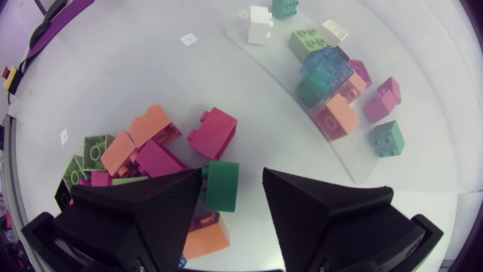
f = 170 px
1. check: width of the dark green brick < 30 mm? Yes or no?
yes
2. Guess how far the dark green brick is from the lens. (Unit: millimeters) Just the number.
103
